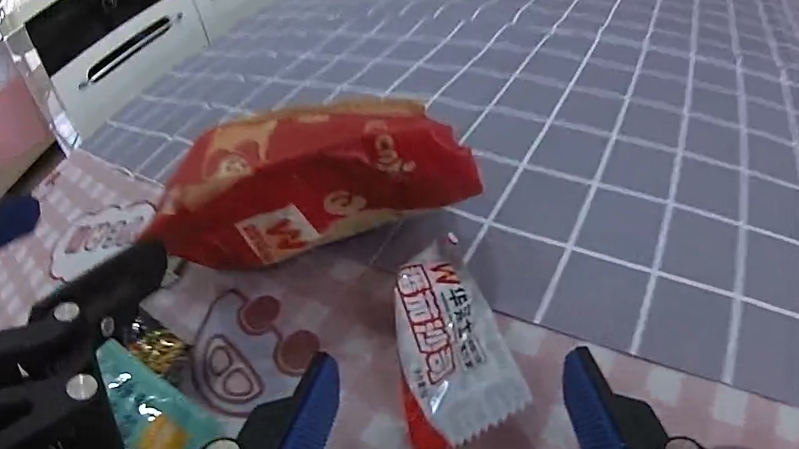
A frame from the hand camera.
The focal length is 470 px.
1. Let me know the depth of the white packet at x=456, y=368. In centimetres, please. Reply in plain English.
The camera sees the white packet at x=456, y=368 at a depth of 12.7 centimetres.
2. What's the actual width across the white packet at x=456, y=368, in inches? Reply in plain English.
The breadth of the white packet at x=456, y=368 is about 1.2 inches.
